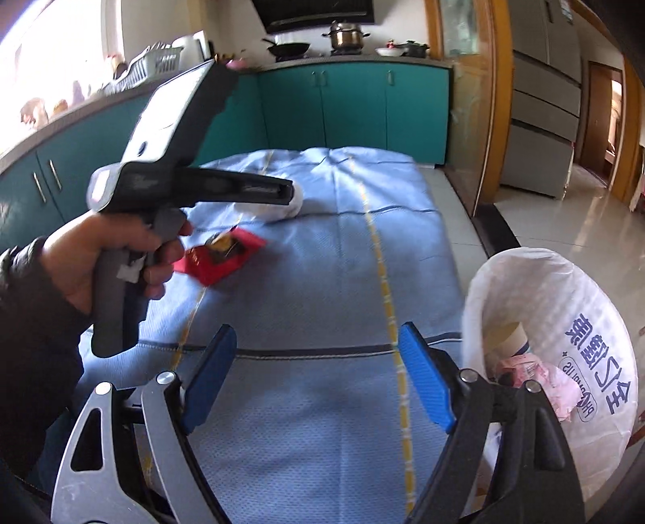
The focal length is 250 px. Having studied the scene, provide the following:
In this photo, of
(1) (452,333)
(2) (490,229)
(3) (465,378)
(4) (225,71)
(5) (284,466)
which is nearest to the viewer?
(3) (465,378)

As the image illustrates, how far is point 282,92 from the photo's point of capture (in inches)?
54.15

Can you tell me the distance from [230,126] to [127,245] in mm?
1334

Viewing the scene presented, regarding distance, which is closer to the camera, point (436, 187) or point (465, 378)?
point (465, 378)

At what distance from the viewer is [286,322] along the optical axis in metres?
0.175

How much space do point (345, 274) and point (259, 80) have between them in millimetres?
1732

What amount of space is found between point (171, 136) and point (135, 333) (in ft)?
0.436

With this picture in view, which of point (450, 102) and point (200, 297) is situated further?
point (450, 102)

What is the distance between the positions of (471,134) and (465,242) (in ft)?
2.000

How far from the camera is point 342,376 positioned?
140 mm

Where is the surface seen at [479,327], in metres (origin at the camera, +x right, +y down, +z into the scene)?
(0.115, 0.047, 0.146)

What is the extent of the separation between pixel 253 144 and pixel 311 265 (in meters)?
1.489

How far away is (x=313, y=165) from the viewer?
395 millimetres

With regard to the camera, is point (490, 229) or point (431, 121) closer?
point (490, 229)

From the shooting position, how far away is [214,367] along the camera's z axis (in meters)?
0.088

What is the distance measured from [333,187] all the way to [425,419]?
292mm

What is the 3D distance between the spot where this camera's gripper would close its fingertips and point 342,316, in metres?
0.049

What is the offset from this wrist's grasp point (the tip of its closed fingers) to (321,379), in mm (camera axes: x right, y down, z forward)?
(0, 35, 11)

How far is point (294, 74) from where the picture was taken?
128.0 cm

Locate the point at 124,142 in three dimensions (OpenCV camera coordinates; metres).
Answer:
(-0.638, -0.389, 0.549)

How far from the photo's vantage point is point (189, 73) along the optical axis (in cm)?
12.4

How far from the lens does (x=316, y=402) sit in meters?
0.129

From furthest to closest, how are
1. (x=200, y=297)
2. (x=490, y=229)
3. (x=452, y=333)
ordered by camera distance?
(x=490, y=229) > (x=200, y=297) > (x=452, y=333)

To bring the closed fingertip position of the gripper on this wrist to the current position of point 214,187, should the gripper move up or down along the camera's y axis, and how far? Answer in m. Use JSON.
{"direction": "up", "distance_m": 0.081}

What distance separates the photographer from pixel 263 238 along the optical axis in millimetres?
254

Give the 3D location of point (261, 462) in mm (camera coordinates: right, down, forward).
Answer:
(-33, 111, 101)

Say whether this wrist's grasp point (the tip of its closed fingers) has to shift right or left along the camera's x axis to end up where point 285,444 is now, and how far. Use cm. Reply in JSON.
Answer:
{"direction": "left", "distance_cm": 2.0}
